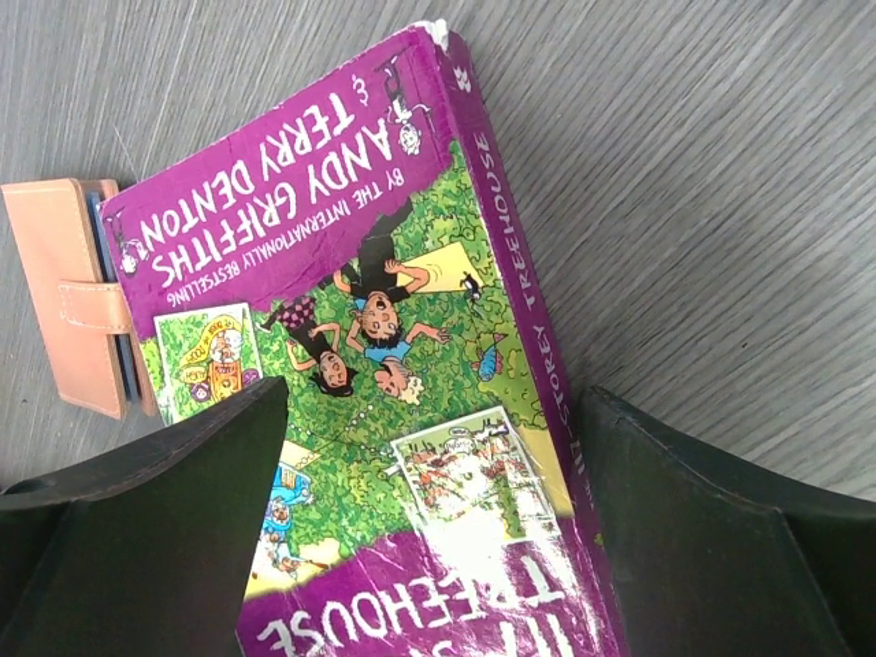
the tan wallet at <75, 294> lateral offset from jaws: 15.3 centimeters to the left
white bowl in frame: No
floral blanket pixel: Can't see any floral blanket
